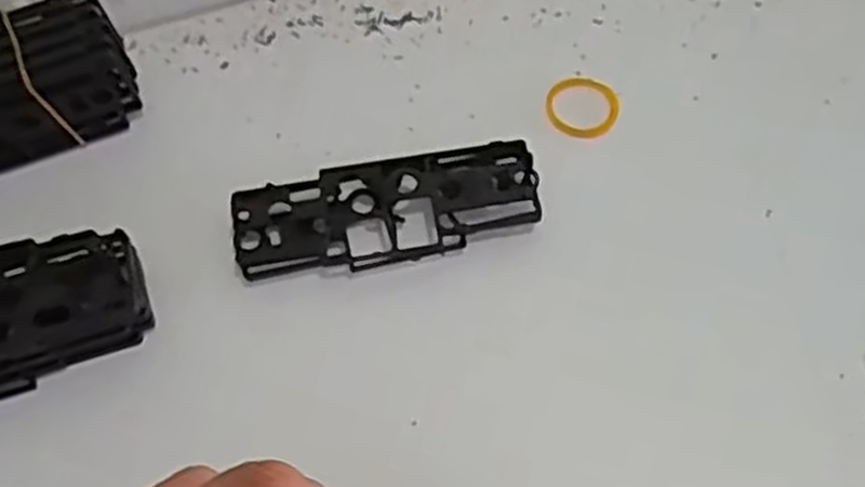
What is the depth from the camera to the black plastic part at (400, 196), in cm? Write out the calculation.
Edge pixels: (233, 237), (537, 188)
Actual size across the line of sight ≈ 12.6 cm
Size in pixels = sqrt((537 - 233)^2 + (237 - 188)^2) = 308 px
Focal length ≈ 870 px
Depth = focal length * actual size / size in pixels = 870 * 12.6 / 308 = 35.6 cm
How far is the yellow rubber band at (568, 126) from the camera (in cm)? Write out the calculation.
Edge pixels: (544, 107), (619, 107)
Actual size across the line of sight ≈ 3.3 cm
Size in pixels = 619 - 544 = 75 px
Depth = focal length * actual size / size in pixels = 870 * 3.3 / 75 = 38.3 cm
